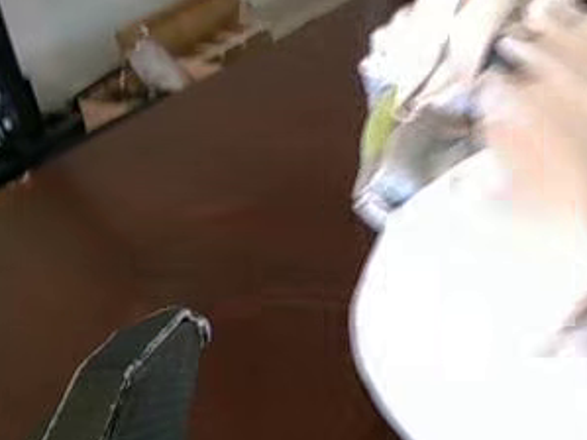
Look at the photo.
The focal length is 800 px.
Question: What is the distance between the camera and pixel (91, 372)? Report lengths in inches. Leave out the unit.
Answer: 3.6

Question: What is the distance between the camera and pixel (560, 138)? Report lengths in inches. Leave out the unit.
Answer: 8.4

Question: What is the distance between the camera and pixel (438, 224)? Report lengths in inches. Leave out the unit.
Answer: 8.3

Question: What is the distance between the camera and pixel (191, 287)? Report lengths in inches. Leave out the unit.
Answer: 16.0

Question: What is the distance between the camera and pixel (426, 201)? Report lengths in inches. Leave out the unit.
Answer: 8.8

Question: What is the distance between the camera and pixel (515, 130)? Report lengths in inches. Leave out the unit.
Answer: 8.6

